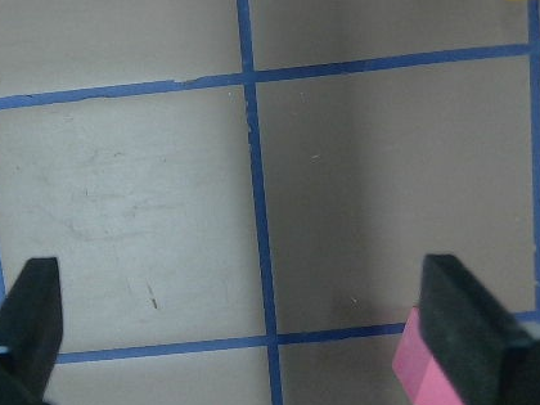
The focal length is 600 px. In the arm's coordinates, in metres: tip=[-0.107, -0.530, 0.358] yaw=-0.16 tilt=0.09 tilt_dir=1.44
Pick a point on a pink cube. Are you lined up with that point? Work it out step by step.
Pink cube: at (427, 387)
Spot straight below the gripper: (221, 118)
Offset right in the picture ≈ 0.160 m
Offset up in the picture ≈ -0.214 m
Picture right, in the arm's axes = (cos(yaw), sin(yaw)) = (cos(-0.16), sin(-0.16)) = (0.987, -0.159)
Picture up, in the arm's axes = (-sin(yaw), cos(yaw)) = (0.159, 0.987)
Move = offset right * picture right + offset up * picture up = 0.160 * (0.987, -0.159) + (-0.214) * (0.159, 0.987) = (0.124, -0.237) m
Goal = tip + move = (-0.107, -0.530) + (0.124, -0.237) = (0.017, -0.767) m
Length of the move = sqrt(0.124^2 + (-0.237)^2) = 0.267 m
Lined up (within 0.02 m)? 0.267 >= 0.02, so no
